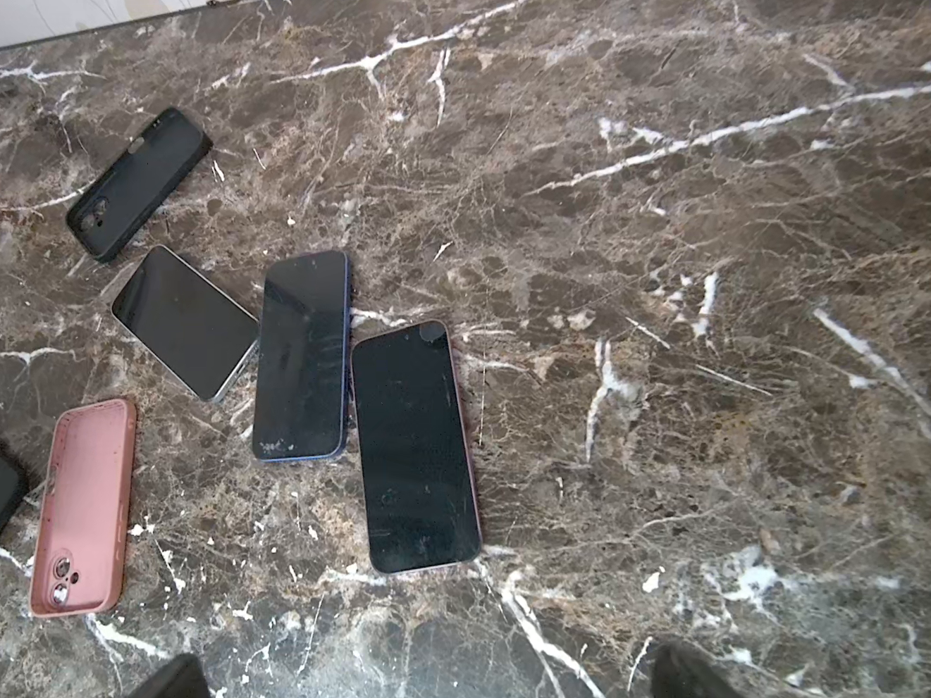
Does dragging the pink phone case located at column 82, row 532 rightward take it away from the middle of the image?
no
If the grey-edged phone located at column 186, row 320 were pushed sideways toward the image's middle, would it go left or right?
right
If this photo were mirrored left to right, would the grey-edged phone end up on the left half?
no
